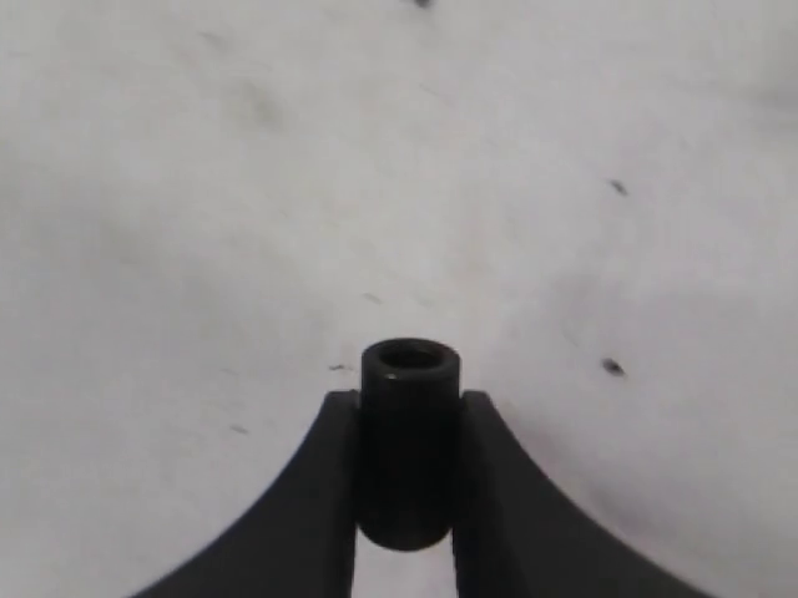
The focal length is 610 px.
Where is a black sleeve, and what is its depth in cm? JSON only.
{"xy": [410, 450], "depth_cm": 10.4}
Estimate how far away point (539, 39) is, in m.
0.204
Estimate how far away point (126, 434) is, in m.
0.237
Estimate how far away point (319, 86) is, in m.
0.232
